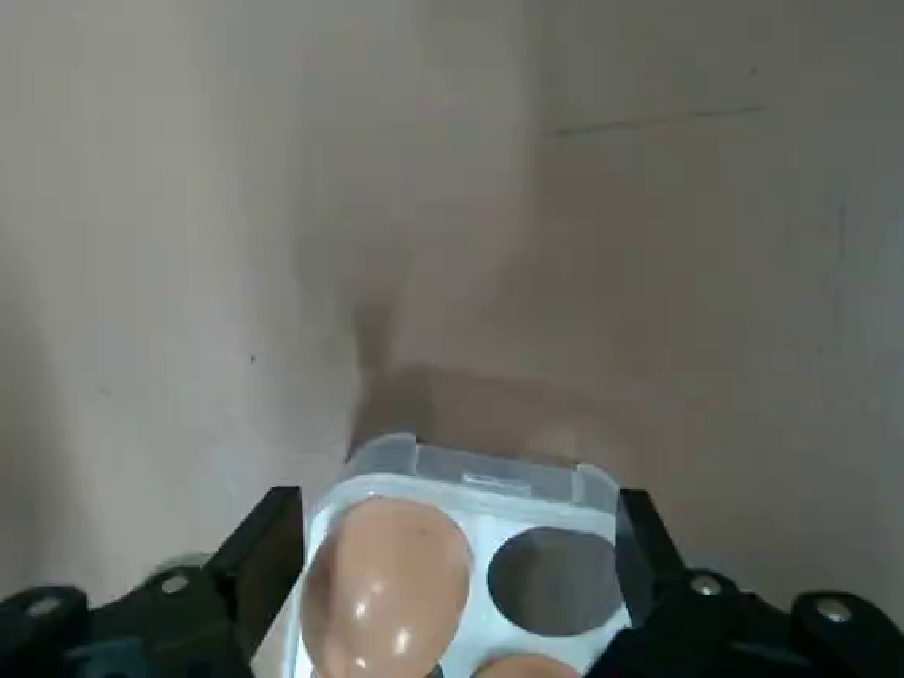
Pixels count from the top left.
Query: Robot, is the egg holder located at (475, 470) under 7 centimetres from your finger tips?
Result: yep
